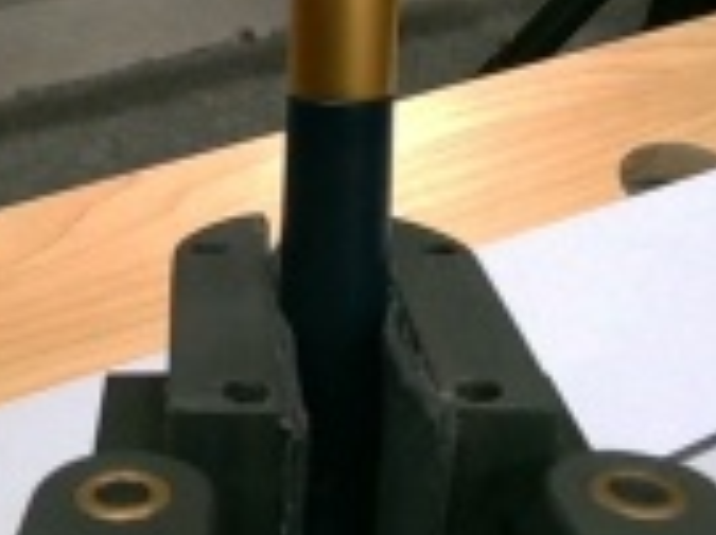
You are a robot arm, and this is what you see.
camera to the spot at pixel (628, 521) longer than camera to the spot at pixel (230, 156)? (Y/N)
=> N.
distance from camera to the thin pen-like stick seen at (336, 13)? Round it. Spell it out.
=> Eight centimetres.
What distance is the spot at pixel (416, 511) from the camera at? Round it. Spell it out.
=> Eight centimetres.
